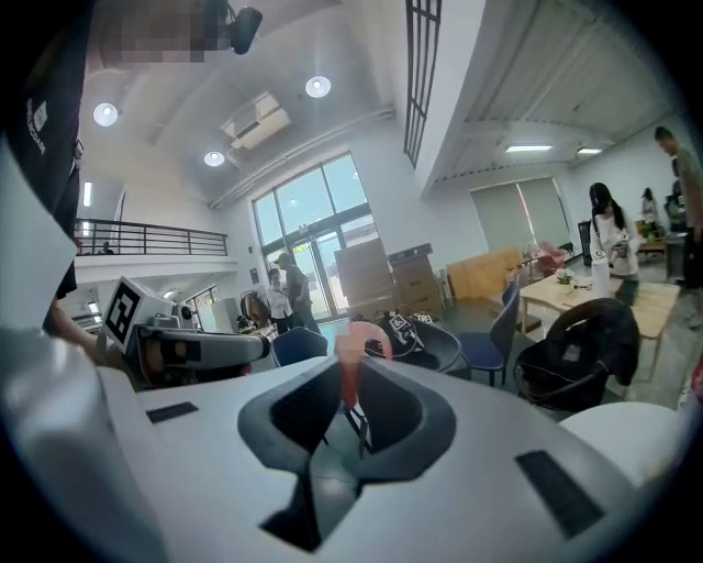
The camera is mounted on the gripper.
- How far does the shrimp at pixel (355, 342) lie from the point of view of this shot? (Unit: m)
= 0.113
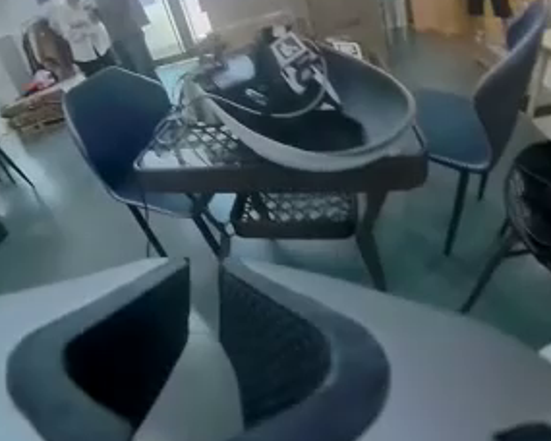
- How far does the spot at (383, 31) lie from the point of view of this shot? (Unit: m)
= 1.937
